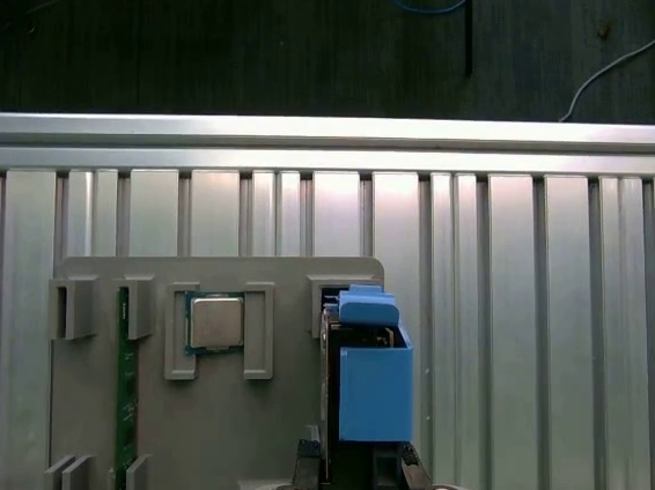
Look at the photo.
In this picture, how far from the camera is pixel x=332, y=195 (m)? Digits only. 0.302
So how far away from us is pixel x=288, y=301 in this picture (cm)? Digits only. 28.8
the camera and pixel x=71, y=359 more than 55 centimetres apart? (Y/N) N
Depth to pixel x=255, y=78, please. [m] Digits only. 1.145
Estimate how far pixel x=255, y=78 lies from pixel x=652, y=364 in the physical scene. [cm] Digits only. 105.4
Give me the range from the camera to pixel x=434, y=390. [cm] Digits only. 29.6
